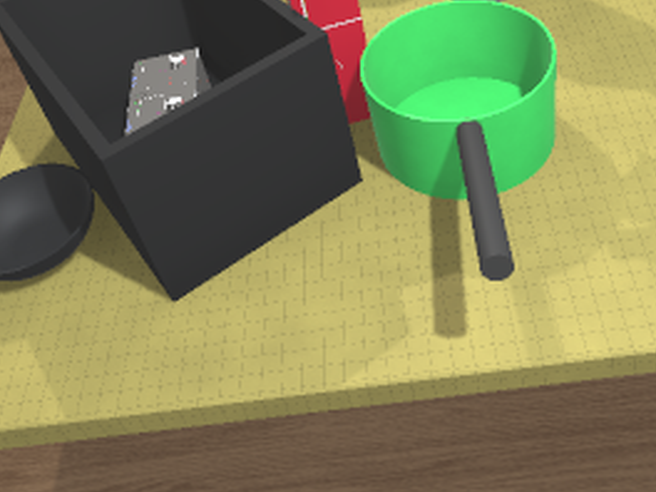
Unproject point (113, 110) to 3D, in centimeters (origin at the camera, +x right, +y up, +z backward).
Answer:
(-23.4, 14.7, -93.6)

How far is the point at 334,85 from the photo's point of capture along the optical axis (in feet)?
2.324

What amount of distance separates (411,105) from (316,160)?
14.9 centimetres

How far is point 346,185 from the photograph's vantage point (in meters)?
0.789

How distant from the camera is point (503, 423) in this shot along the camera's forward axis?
4.241 feet

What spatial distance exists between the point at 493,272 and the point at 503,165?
0.191 metres

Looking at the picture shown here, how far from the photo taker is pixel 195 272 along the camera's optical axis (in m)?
0.743

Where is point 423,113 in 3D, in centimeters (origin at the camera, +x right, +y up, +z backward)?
(9.3, 12.9, -83.6)

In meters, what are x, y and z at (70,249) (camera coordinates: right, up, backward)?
(-0.225, -0.003, -0.772)

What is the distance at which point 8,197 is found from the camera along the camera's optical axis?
2.759 ft

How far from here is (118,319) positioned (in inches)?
29.55

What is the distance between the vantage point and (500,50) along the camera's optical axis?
817mm

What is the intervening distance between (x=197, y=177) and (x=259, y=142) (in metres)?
0.058

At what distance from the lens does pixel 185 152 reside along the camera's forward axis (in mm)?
661

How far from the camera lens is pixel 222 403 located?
0.680 metres
